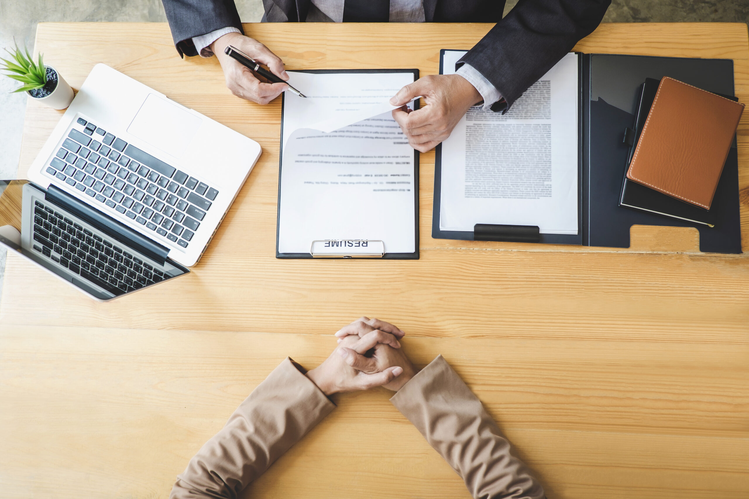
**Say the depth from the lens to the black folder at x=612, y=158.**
78.2 centimeters

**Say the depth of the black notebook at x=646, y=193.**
76.9 centimeters

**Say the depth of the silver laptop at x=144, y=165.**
77.3 centimeters

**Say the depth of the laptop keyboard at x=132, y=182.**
77.0 centimeters

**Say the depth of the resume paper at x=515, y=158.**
79.0 centimeters

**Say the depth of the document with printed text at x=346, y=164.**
79.0 centimeters

